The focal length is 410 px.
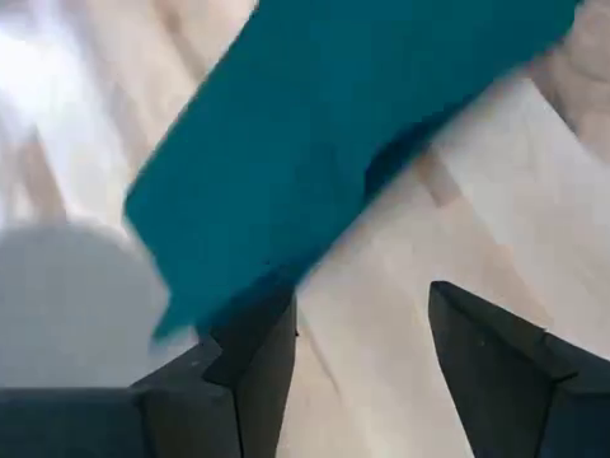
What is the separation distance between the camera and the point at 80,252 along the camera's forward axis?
0.277 m

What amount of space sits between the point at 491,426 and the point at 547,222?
9.8 centimetres

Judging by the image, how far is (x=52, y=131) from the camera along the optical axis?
0.296 m

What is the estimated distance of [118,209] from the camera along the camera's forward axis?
0.260 metres

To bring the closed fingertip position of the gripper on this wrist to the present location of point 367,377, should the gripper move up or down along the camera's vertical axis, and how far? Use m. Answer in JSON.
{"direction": "down", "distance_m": 0.046}

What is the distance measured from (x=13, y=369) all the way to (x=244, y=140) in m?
0.258

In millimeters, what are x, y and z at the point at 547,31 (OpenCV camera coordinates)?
(89, -72, 145)

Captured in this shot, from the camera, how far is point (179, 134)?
0.228 metres

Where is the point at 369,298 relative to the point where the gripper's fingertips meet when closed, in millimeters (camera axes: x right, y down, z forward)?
(12, 12, 70)

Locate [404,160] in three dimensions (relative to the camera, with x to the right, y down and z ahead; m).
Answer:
(0.042, -0.029, 0.172)

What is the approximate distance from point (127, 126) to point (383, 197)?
0.560 ft

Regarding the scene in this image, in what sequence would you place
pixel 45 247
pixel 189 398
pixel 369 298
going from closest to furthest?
pixel 189 398, pixel 369 298, pixel 45 247

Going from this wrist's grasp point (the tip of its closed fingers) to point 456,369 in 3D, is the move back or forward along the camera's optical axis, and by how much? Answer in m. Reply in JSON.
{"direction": "back", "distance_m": 0.021}

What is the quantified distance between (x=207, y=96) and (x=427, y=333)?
159 millimetres

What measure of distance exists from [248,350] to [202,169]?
16.6 cm

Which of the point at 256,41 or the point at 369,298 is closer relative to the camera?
the point at 369,298

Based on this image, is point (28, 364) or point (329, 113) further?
point (28, 364)

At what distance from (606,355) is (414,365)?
0.224ft

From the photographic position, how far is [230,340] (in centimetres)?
7.2

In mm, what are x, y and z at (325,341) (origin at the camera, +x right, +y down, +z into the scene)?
(10, 51, 188)

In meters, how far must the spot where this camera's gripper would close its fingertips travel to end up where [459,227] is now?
0.072

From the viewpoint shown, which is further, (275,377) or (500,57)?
(500,57)

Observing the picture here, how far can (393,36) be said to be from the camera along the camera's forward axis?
168 millimetres

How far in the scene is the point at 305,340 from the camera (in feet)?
0.635

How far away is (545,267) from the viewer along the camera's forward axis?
145mm

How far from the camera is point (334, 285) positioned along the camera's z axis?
18.7cm

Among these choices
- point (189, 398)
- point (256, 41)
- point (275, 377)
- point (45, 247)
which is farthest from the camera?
point (45, 247)
